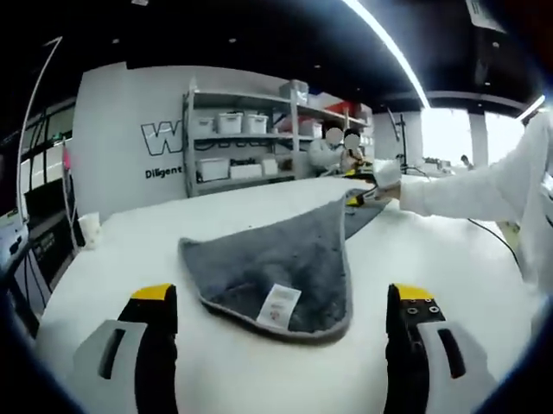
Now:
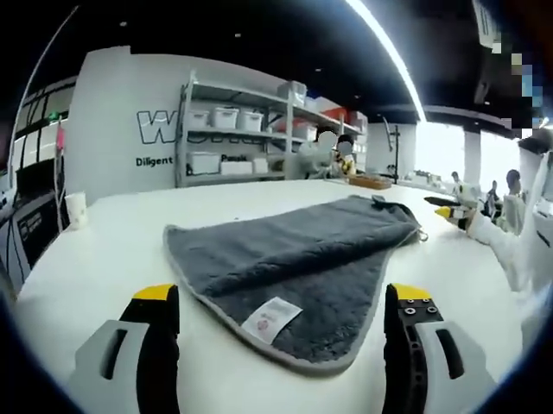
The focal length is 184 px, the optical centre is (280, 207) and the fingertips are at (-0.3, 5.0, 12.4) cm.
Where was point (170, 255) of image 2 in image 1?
[185, 267]
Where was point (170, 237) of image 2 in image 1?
[185, 250]
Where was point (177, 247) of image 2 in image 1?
[192, 260]
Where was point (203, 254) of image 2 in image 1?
[218, 264]
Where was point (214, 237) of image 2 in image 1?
[228, 246]
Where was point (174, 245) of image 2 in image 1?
[188, 258]
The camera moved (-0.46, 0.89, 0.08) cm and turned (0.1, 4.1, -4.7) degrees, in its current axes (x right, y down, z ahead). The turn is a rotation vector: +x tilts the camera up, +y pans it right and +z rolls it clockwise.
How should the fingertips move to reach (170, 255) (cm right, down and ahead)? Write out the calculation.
Same point in image 1: (185, 267)
Lens distortion: too large to triangulate
Depth ~ 21.4 cm
Right of the camera ~ -15.1 cm
Down from the camera ~ 6.7 cm
Offset = (right, down, depth) - fingertips = (-15.1, 6.7, 21.4) - (-0.3, 5.0, 12.4) = (-14.8, 1.7, 9.0) cm
Between the fingers? no
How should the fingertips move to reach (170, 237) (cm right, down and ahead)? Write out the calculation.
Same point in image 1: (185, 250)
Lens distortion: too large to triangulate
Depth ~ 25.3 cm
Right of the camera ~ -17.5 cm
Down from the camera ~ 4.9 cm
Offset = (right, down, depth) - fingertips = (-17.5, 4.9, 25.3) - (-0.3, 5.0, 12.4) = (-17.2, -0.1, 12.9) cm
Between the fingers? no
